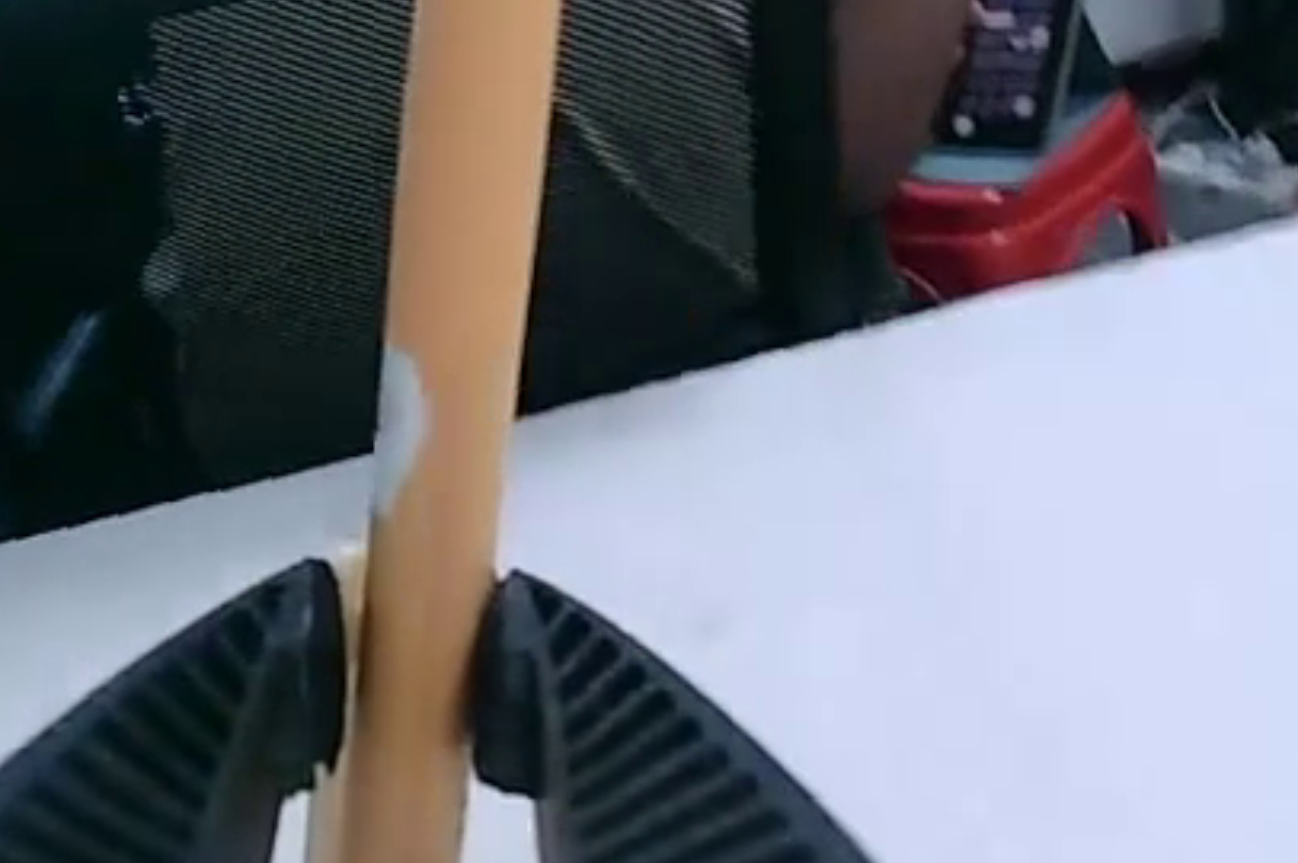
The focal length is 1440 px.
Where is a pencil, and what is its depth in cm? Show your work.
Location: (442, 327)
Edges: (385, 380), (515, 395)
Span in the image = sqrt((515 - 385)^2 + (395 - 380)^2) = 131 px
True span: about 1.2 cm
Distance = focal length * true span / span in the image = 1440 * 1.2 / 131 = 13.2 cm
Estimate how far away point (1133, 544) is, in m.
0.385
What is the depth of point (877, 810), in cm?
33.0
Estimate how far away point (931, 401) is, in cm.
46.4
